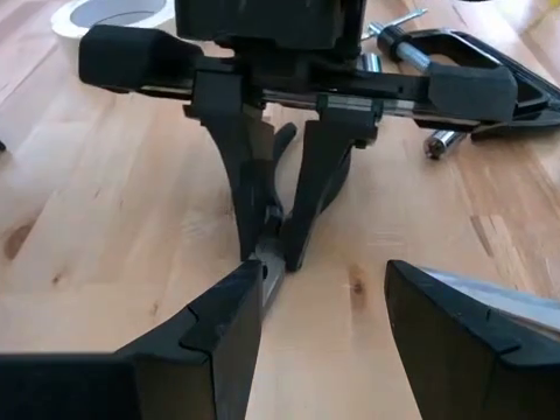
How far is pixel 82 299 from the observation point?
187 mm

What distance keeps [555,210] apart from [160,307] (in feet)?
0.708

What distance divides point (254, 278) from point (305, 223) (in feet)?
0.313

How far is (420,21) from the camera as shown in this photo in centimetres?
36.5

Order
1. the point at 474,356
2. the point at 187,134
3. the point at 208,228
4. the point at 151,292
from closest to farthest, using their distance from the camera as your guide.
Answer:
1. the point at 474,356
2. the point at 151,292
3. the point at 208,228
4. the point at 187,134

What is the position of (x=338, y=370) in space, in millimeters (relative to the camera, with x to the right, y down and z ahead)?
(25, 67, 155)

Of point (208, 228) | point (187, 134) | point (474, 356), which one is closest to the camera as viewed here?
point (474, 356)

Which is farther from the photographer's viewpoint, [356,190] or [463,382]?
[356,190]

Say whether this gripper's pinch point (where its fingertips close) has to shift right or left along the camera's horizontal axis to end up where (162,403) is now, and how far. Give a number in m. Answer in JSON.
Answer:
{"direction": "left", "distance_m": 0.027}

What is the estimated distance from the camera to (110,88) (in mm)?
177

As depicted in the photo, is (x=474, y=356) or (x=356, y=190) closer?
(x=474, y=356)

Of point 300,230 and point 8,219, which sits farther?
point 8,219

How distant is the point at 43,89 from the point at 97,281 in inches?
8.48

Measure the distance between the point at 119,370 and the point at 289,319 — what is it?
143mm

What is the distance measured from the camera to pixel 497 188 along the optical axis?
21.5 centimetres

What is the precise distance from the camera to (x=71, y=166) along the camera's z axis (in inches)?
10.01

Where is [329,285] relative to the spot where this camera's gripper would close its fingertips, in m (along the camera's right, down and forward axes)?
(0.009, 0.016, 0.073)

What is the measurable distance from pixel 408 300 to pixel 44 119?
1.002ft

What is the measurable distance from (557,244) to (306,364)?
0.144 meters

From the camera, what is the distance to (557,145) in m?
0.236

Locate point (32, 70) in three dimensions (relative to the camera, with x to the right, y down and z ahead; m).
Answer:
(-0.220, -0.124, 0.345)

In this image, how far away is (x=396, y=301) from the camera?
0.097 meters

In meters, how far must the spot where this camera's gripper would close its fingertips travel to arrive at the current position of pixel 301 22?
0.077

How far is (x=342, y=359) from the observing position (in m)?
0.158

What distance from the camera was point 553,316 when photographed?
0.157 m

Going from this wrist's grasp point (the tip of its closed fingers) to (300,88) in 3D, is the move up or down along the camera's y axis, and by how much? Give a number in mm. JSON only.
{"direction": "up", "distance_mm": 73}

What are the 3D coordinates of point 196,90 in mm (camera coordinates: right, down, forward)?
(-37, -53, 171)
